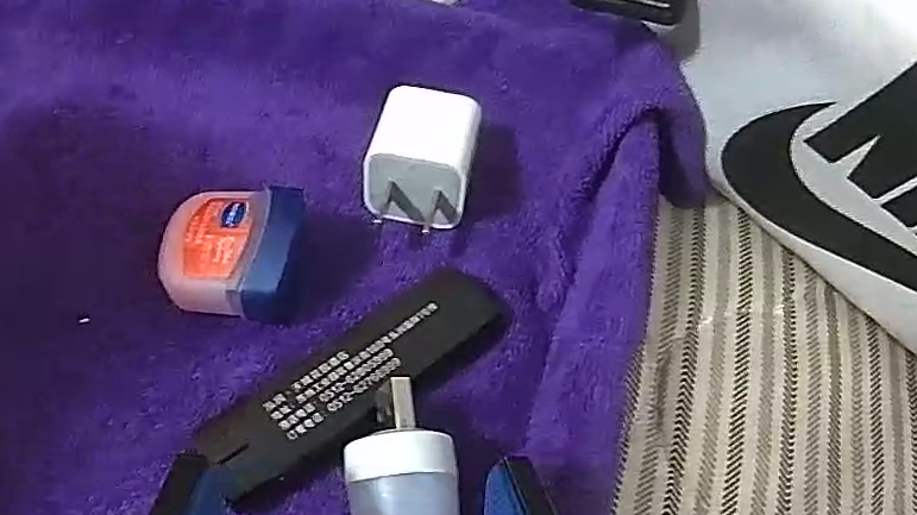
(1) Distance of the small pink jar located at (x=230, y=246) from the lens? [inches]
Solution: About 6.9 in.
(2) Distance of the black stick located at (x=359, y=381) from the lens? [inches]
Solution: About 6.5 in.
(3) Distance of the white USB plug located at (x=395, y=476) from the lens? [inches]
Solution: About 5.6 in.
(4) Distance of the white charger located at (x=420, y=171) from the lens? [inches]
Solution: About 7.4 in.
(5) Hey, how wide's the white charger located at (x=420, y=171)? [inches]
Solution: About 1.1 in.
